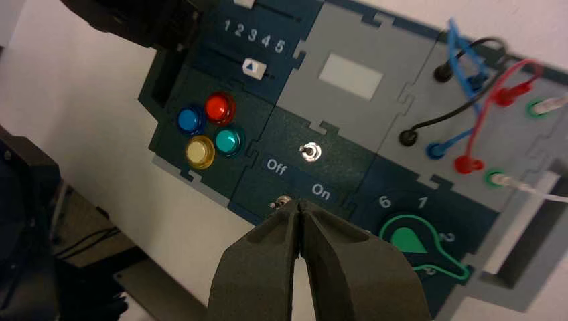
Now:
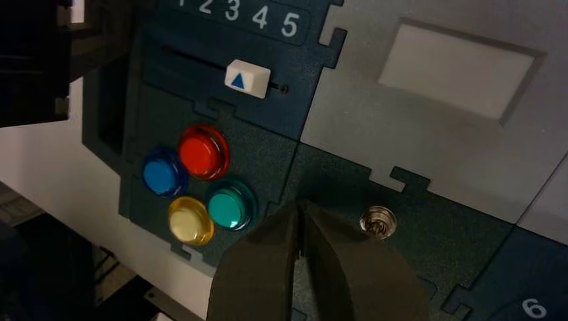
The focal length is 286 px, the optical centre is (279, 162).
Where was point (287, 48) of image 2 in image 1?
[276, 57]
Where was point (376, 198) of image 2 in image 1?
[311, 137]
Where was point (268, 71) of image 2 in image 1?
[265, 65]
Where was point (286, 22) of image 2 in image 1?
[278, 45]
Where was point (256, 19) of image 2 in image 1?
[263, 41]
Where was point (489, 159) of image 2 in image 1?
[365, 119]
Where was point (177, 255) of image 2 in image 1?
[183, 177]
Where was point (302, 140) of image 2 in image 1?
[276, 105]
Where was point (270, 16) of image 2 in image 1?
[270, 41]
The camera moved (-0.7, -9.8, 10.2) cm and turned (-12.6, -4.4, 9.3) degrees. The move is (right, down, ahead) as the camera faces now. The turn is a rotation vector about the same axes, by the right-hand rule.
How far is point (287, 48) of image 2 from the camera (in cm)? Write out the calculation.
Same point in image 1: (276, 57)
Lens distortion: small
Corrected for the turn = (276, 57) rotated by (12.6, 4.4, -9.3) degrees = (274, -21)
Disparity in y = -21 - 48 = -69 px
Pixels from centre = -21 - 162 = -183 px
Depth = (focal length * move down - pixels from centre * move ahead) / disparity = (286 * (-9.8) - (-183) * 10.2) / (-69) = (-2802.8 - (-1866.6)) / (-69) = -936.2 / (-69) = 13.6 cm
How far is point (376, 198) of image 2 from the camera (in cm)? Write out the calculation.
Same point in image 1: (311, 137)
Lens distortion: small
Corrected for the turn = (311, 137) rotated by (12.6, 4.4, -9.3) degrees = (325, 64)
Disparity in y = 64 - 198 = -134 px
Pixels from centre = 64 - 162 = -98 px
Depth = (focal length * move down - pixels from centre * move ahead) / disparity = (286 * (-9.8) - (-98) * 10.2) / (-134) = (-2802.8 - (-999.6)) / (-134) = -1803.2 / (-134) = 13.5 cm
